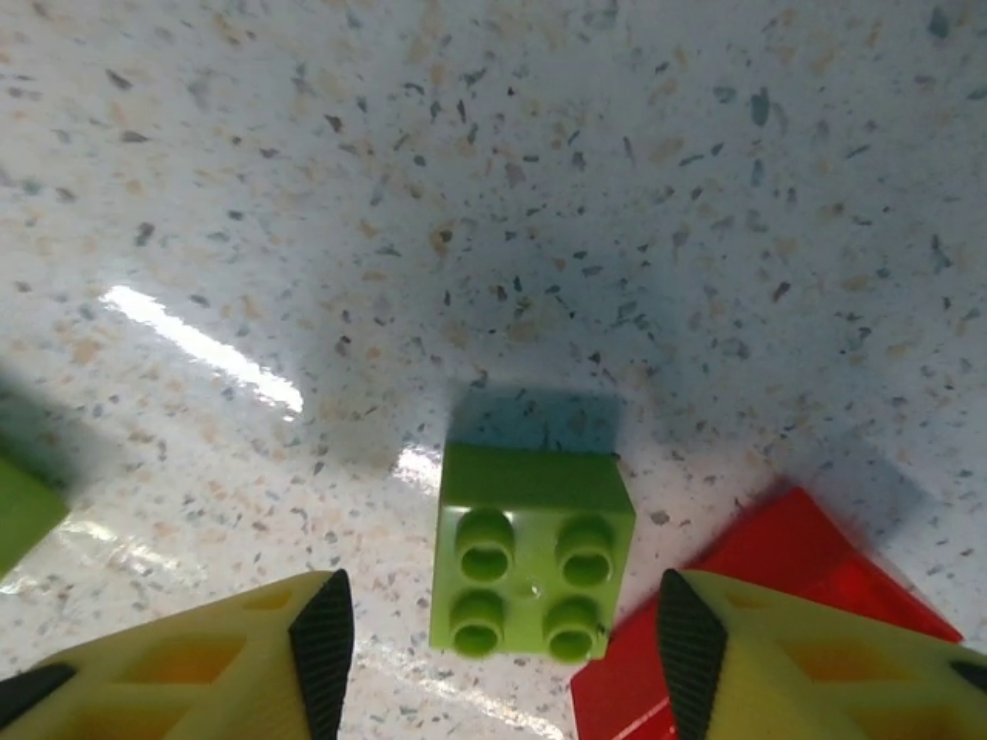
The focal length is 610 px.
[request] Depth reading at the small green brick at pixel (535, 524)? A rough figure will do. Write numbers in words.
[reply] Four inches.
